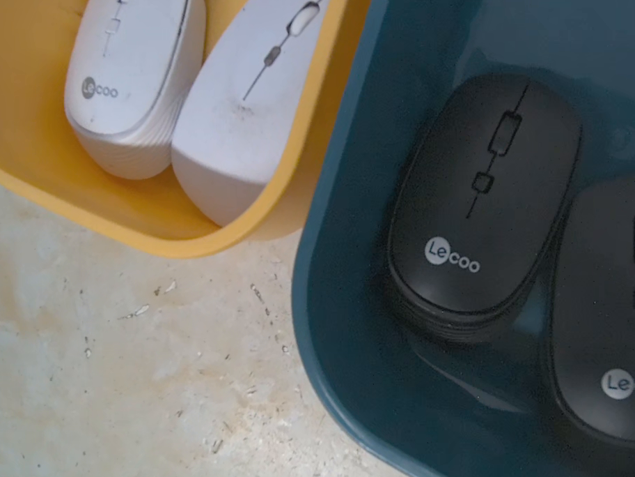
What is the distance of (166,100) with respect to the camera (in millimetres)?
217

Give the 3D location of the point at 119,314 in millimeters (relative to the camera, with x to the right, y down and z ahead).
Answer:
(-100, 39, 259)

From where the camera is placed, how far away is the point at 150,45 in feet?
0.709

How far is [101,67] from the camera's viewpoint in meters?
0.223

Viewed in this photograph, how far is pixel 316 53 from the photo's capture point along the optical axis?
0.147 m

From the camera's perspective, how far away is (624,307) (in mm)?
137

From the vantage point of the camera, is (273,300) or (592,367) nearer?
(592,367)

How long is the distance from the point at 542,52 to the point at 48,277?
26.7 cm

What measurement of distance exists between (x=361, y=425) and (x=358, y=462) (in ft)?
0.254

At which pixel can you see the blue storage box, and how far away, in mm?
[325, 314], 150 mm

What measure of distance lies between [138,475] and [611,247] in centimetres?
24.5

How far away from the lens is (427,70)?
16.6 centimetres

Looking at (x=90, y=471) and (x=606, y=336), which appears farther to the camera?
(x=90, y=471)

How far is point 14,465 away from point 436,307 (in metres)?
0.267

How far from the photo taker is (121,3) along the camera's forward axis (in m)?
0.224

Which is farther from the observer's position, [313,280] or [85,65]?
[85,65]

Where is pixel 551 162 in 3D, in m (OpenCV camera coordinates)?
(0.081, -0.024, 0.154)

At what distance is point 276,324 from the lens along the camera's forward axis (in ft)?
0.725
